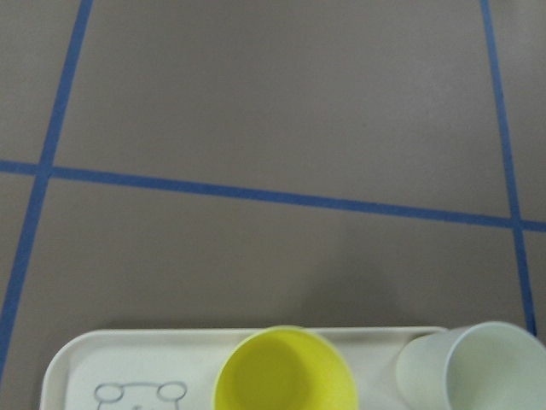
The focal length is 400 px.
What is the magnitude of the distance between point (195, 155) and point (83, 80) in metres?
0.113

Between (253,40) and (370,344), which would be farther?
(253,40)

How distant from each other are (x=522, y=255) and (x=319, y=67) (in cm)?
24.8

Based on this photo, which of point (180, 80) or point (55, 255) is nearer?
point (55, 255)

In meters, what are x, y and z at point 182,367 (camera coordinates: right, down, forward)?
(-0.063, 0.111, 0.276)

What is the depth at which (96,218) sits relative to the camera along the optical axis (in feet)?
0.981

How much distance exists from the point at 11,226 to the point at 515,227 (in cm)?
41.3

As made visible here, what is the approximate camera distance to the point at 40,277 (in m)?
0.281

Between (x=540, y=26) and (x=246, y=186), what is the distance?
1.257 feet

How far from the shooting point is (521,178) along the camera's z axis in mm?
372

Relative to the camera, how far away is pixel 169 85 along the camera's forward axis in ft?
1.121

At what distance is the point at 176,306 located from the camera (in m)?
0.290

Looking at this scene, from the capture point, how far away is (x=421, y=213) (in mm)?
344

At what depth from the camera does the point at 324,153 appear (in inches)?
13.63

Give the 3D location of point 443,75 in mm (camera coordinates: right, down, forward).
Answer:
(168, -131, 393)

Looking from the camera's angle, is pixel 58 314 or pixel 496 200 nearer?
pixel 58 314

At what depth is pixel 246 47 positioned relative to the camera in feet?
1.201

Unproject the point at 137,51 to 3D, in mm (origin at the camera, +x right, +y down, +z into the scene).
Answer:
(-119, -136, 347)

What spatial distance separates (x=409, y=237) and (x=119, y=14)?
321 mm

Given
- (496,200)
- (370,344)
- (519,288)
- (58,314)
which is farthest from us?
(496,200)

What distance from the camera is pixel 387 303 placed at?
0.315 metres

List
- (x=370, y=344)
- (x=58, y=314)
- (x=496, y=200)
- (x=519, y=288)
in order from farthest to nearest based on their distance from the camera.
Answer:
(x=496, y=200) > (x=519, y=288) > (x=370, y=344) > (x=58, y=314)
